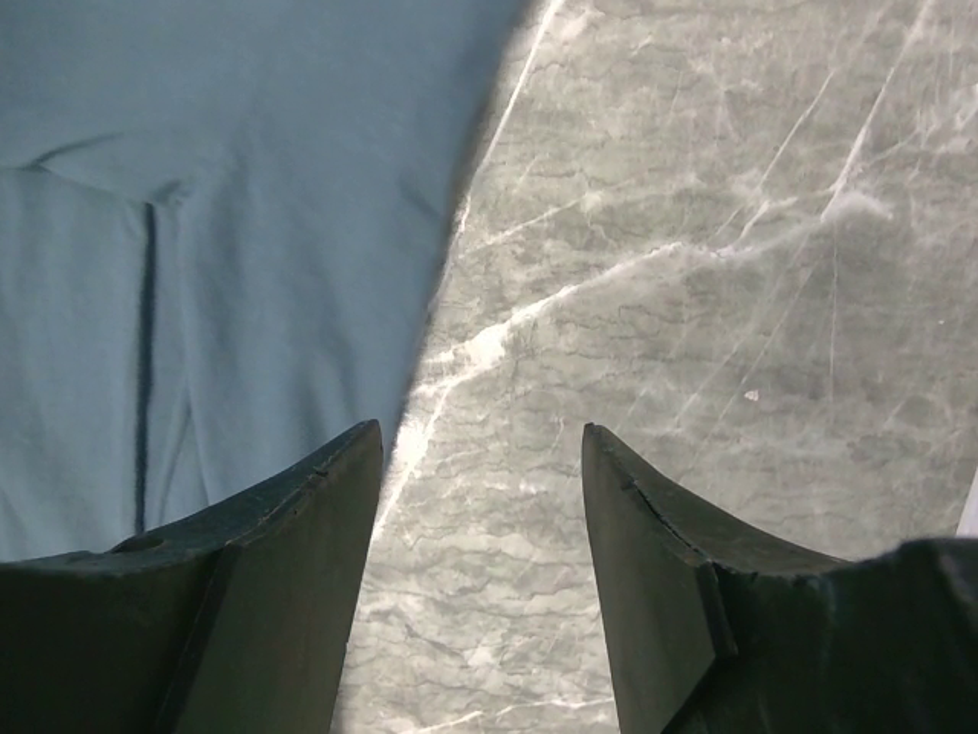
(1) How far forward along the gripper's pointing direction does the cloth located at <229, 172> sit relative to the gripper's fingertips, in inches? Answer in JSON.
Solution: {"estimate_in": 5.0}
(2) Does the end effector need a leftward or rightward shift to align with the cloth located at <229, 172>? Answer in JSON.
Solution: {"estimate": "left"}
